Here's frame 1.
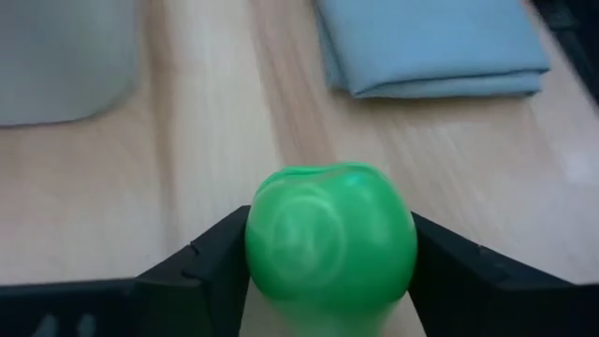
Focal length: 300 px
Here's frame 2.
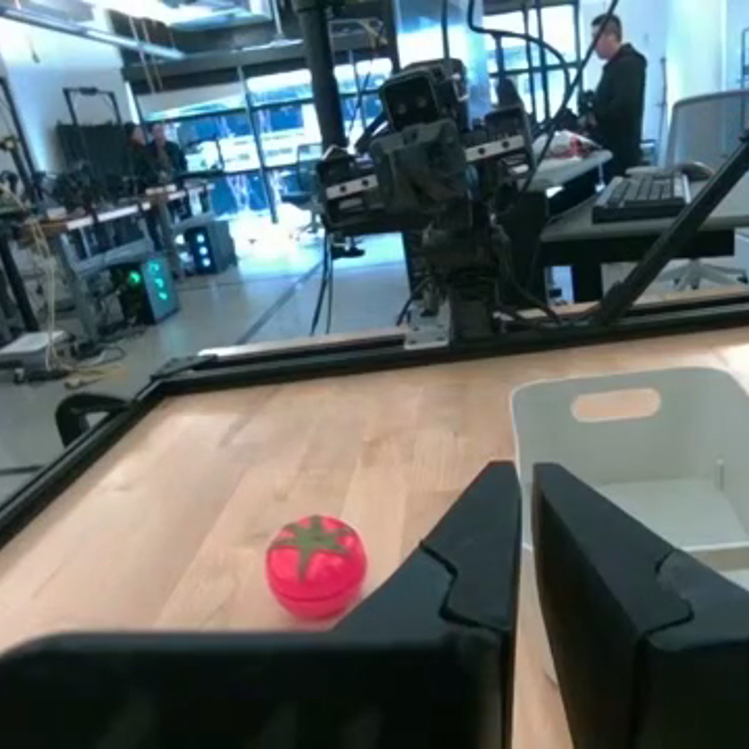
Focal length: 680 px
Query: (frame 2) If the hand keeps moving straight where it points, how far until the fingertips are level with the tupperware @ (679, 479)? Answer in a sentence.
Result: It's 305mm.
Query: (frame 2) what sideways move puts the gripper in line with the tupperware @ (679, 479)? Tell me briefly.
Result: Just about 131mm right.
